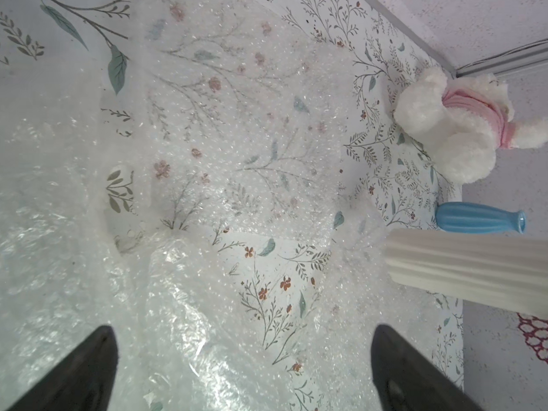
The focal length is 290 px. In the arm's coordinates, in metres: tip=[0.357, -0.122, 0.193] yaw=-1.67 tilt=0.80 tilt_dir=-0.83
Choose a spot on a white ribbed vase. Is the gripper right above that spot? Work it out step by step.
White ribbed vase: pixel (484, 273)
Spot straight below the gripper: (143, 270)
Offset right in the picture ≈ 0.266 m
Offset up in the picture ≈ -0.017 m
Picture right, in the arm's axes = (cos(yaw), sin(yaw)) = (cos(-1.67), sin(-1.67)) = (-0.099, -0.995)
Picture up, in the arm's axes = (-sin(yaw), cos(yaw)) = (0.995, -0.099)
Move = offset right × picture right + offset up × picture up = 0.266 × (-0.099, -0.995) + (-0.017) × (0.995, -0.099) = (-0.043, -0.263) m
Target = tip + move = (0.357, -0.122) + (-0.043, -0.263) = (0.314, -0.385) m
Length of the move = √((-0.043)² + (-0.263)²) = 0.266 m
Lined up (within 0.02 m)? 0.266 ≥ 0.02, so no
